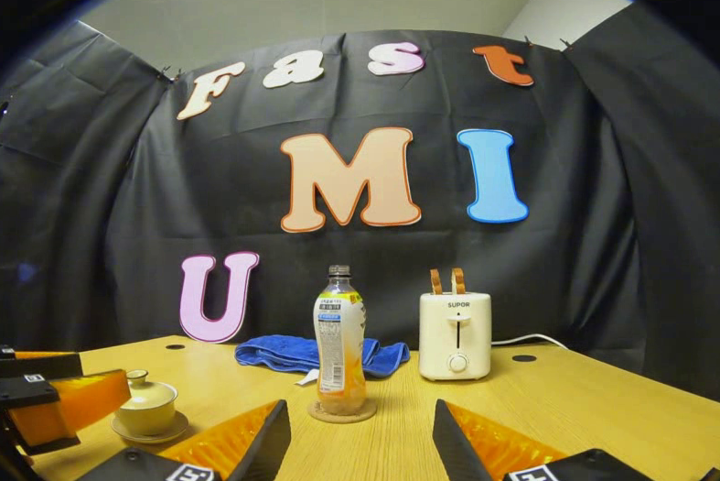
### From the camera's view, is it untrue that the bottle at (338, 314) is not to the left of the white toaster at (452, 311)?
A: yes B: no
A: yes

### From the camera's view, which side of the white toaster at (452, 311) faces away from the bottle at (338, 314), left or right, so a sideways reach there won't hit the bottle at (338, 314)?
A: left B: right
B: right

